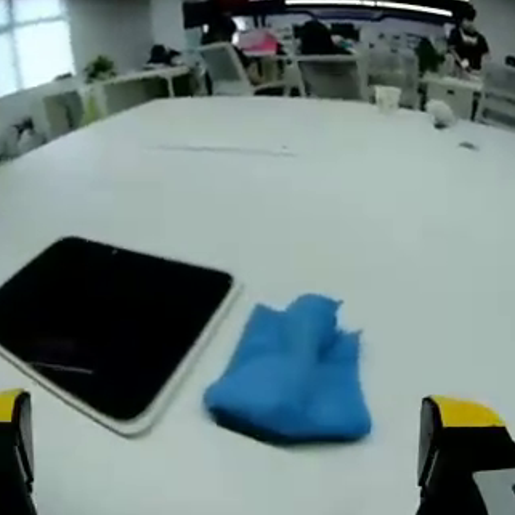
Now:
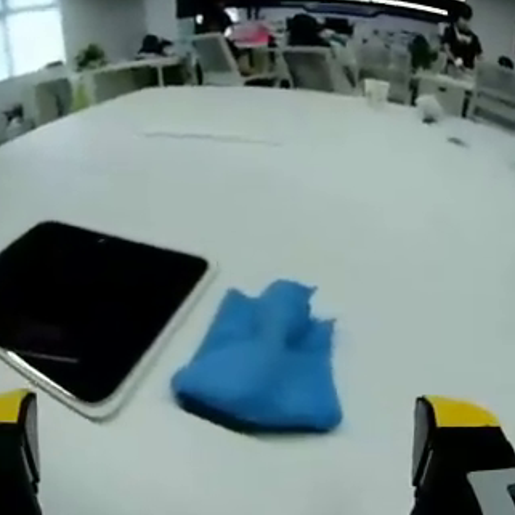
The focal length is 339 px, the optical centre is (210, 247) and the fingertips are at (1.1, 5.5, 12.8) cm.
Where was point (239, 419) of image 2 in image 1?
[273, 433]
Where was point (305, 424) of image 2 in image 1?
[336, 435]
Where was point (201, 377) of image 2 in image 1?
[233, 392]
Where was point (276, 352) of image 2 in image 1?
[306, 365]
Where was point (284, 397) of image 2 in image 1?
[316, 409]
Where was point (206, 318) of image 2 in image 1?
[235, 333]
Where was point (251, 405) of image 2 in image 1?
[284, 418]
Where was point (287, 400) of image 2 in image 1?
[319, 412]
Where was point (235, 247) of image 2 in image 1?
[254, 260]
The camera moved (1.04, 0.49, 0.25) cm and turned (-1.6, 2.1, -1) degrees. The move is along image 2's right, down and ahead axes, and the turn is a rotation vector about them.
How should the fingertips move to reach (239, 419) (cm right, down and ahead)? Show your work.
In image 1: (273, 433)
Lens distortion: too large to triangulate
Depth ≈ 16.6 cm
Right of the camera ≈ 1.6 cm
Down from the camera ≈ 9.3 cm
From the fingertips = (right, down, depth) - fingertips = (1.6, 9.3, 16.6) - (1.1, 5.5, 12.8) = (0.5, 3.8, 3.8) cm
If I closed now, would that point be between the fingertips? no
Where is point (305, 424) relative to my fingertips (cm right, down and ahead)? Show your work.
In image 1: (336, 435)
Lens distortion: too large to triangulate
Depth ≈ 15.9 cm
Right of the camera ≈ 5.1 cm
Down from the camera ≈ 9.5 cm
From the fingertips = (right, down, depth) - fingertips = (5.1, 9.5, 15.9) - (1.1, 5.5, 12.8) = (4.0, 4.0, 3.1) cm
If I closed now, would that point be between the fingertips? no
